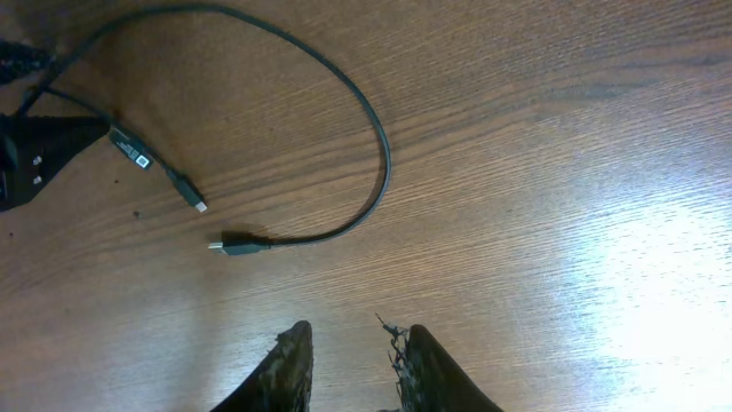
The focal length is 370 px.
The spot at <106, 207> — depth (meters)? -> 0.319 m
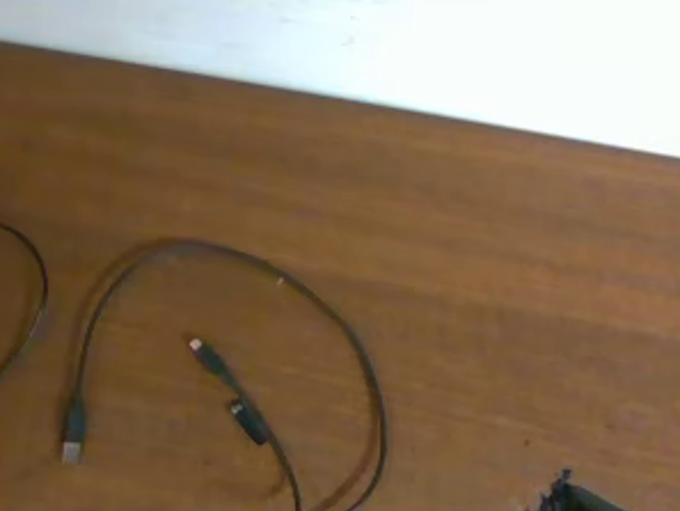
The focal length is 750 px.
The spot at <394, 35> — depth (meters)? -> 0.549 m
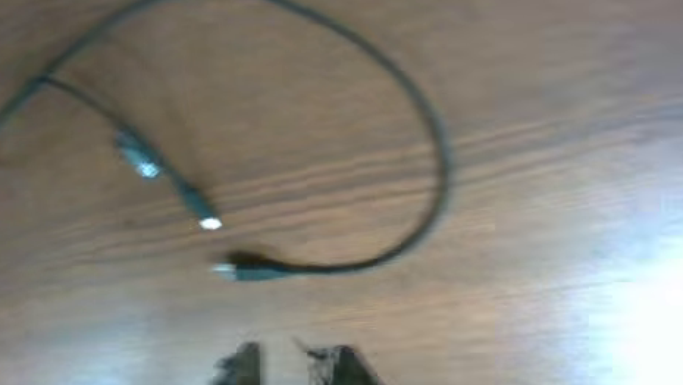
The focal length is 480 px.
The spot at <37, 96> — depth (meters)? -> 0.326 m
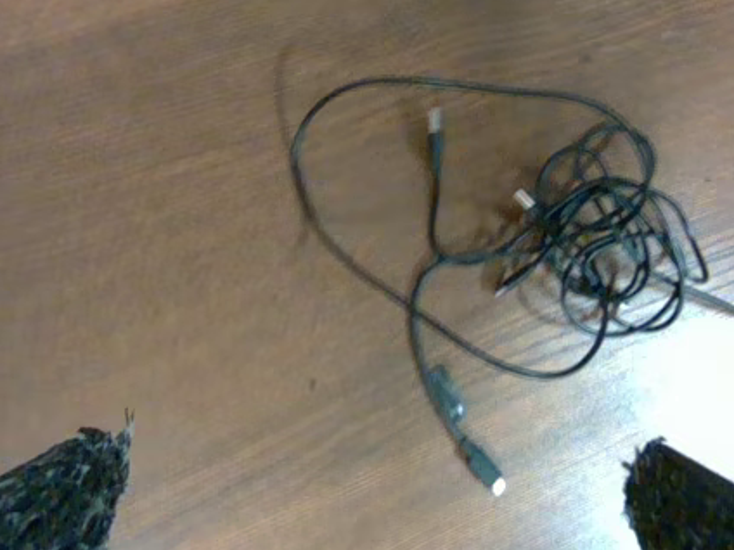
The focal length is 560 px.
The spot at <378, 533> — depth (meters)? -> 0.330 m
